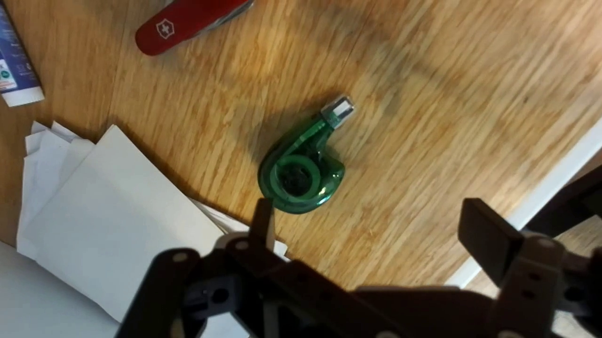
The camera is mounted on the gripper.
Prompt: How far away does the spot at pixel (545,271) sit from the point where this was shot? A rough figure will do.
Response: approximately 9cm

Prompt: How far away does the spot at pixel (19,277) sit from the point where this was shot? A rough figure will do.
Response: approximately 31cm

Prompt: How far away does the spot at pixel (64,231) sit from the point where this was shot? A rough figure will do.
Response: approximately 29cm

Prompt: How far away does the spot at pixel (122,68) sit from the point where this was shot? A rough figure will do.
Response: approximately 23cm

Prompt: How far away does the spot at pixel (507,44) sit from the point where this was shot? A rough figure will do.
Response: approximately 18cm

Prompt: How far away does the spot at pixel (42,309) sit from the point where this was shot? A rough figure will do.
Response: approximately 30cm

